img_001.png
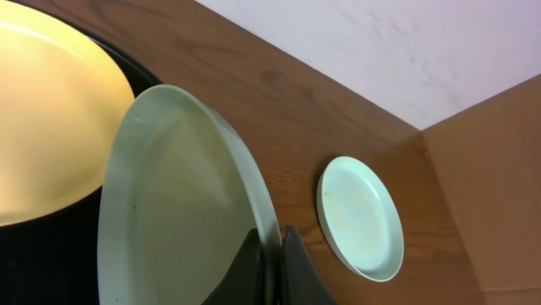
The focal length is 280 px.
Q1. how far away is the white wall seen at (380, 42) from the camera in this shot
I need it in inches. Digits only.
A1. 20.0

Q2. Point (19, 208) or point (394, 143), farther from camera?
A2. point (394, 143)

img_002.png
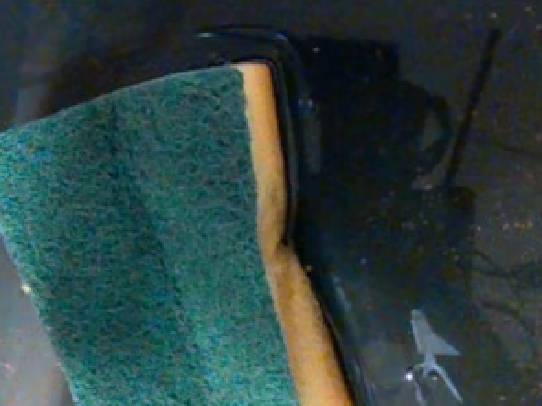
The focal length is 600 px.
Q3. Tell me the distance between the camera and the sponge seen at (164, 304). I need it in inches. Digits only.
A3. 4.3

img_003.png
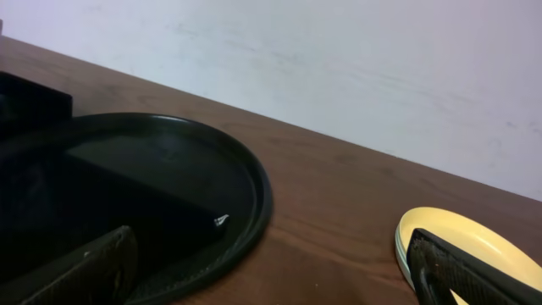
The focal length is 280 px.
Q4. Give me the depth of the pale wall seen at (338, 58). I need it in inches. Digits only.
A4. 22.0

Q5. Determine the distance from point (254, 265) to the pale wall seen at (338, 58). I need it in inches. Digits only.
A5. 17.3

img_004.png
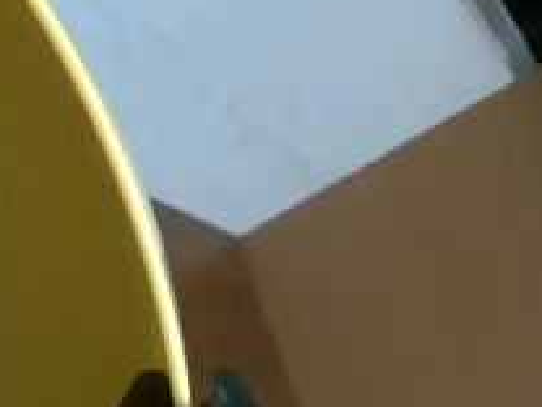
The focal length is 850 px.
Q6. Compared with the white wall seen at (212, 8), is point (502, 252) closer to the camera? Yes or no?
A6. No

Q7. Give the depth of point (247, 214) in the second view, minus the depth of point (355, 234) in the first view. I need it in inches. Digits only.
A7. -11.9

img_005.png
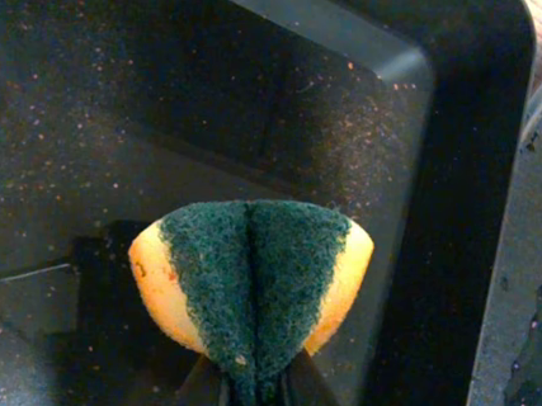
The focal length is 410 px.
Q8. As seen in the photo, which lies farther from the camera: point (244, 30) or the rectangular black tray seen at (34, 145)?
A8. point (244, 30)

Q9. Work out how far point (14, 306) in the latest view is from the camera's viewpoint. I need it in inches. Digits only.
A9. 4.7

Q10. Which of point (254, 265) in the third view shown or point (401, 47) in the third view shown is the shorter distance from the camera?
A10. point (254, 265) in the third view shown

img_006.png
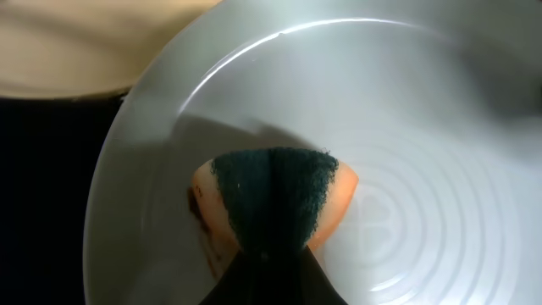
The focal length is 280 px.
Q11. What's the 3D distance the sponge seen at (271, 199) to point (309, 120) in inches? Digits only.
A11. 1.6

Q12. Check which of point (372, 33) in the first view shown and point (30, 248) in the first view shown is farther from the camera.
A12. point (372, 33) in the first view shown

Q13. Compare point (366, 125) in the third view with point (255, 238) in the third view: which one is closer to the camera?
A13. point (255, 238) in the third view

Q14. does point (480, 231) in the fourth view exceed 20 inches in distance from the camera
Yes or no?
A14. Yes

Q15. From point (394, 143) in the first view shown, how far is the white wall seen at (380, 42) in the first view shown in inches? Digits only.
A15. 9.2

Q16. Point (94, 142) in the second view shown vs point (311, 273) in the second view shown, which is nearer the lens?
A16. point (94, 142) in the second view shown

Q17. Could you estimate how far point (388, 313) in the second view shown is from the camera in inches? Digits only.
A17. 5.5

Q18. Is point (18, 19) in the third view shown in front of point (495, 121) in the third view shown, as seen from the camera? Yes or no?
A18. No

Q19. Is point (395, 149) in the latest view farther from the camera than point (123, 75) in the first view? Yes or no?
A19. No

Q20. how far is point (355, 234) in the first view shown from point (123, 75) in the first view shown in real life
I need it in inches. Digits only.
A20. 14.2

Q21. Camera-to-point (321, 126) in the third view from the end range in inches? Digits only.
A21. 33.6

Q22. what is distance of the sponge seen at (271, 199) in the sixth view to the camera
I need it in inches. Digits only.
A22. 3.1

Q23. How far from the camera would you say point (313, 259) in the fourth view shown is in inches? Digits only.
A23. 37.3

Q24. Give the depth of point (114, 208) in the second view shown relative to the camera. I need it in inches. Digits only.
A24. 4.2

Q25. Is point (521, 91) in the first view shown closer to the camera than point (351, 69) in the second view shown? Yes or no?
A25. No

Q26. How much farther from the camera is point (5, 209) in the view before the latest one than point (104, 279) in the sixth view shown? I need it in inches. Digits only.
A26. 1.1

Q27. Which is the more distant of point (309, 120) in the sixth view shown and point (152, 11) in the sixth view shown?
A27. point (152, 11) in the sixth view shown

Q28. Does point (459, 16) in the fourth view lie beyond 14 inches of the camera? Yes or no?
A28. Yes

